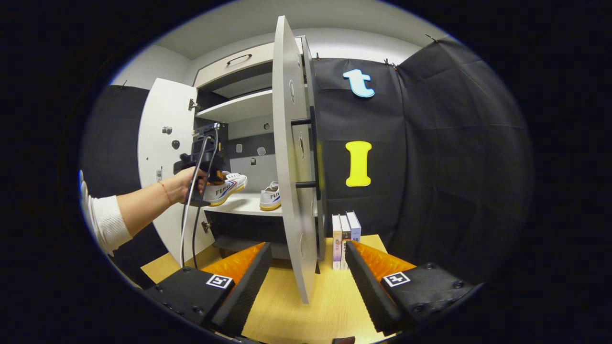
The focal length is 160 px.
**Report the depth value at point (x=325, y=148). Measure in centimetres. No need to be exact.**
Somewhere near 89cm.

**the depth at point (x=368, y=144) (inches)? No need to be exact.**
Approximately 35in.

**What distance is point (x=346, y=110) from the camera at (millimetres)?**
I'd say 854mm.

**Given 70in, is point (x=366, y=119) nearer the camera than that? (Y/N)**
Y

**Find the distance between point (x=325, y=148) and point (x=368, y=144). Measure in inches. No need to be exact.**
They're about 11in apart.

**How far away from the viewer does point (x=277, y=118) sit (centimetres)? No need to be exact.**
Roughly 17cm.

